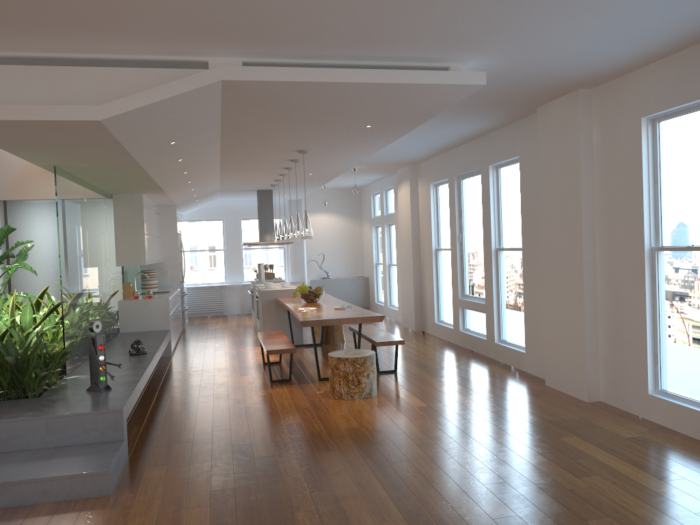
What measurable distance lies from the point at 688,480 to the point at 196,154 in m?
5.02

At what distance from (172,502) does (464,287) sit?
5534mm

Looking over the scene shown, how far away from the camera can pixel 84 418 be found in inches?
164

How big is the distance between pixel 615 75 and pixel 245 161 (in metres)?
4.31

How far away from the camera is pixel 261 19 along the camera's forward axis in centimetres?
333

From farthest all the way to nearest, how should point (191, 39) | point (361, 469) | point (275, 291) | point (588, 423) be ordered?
point (275, 291), point (588, 423), point (361, 469), point (191, 39)

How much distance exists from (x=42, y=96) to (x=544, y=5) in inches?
118

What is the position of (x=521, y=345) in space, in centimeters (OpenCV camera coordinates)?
(193, 93, 682)

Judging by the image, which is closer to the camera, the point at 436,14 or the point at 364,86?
the point at 436,14

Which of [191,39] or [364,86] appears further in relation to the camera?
[364,86]

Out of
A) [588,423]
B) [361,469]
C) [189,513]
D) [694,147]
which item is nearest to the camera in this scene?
[189,513]

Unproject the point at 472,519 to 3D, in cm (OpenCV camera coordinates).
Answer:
(64, 133, 315)

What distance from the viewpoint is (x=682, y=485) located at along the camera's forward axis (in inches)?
137

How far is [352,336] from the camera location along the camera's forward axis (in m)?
9.59

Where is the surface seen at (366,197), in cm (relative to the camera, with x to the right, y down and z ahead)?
(35, -143, 1324)

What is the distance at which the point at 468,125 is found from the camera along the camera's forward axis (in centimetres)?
664

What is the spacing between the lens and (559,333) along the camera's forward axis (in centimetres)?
566

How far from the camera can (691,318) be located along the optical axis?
14.2 feet

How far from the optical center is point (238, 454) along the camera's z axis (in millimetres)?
4295

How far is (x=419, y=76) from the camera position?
4109mm

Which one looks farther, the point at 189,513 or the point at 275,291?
the point at 275,291

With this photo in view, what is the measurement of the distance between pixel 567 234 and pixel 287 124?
8.81ft

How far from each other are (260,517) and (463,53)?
315 cm
